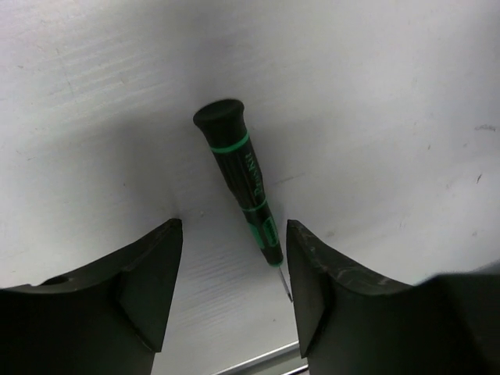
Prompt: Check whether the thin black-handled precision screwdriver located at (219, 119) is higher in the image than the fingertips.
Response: yes

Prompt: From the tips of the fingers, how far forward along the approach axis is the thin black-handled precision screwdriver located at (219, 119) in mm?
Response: 9mm

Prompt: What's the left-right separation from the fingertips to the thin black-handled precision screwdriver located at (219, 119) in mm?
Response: 4mm to the left

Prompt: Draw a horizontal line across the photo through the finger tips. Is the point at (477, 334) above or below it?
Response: below

